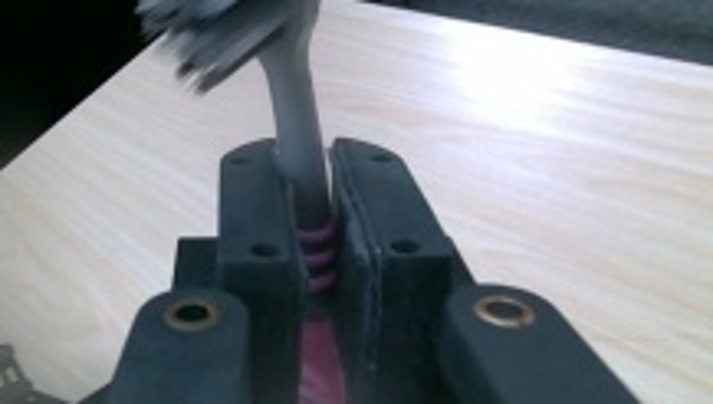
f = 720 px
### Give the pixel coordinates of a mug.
I'd need a view that shows the mug, and this one doesn't.

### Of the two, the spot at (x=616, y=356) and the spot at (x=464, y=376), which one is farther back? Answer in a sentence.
Between the spot at (x=616, y=356) and the spot at (x=464, y=376), the greater distance from the camera belongs to the spot at (x=616, y=356).

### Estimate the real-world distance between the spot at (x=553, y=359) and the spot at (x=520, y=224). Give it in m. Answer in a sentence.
As the crow flies, the spot at (x=553, y=359) to the spot at (x=520, y=224) is 0.356 meters.

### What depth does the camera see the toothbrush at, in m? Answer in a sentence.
The estimated depth of the toothbrush from the camera is 0.079 meters.

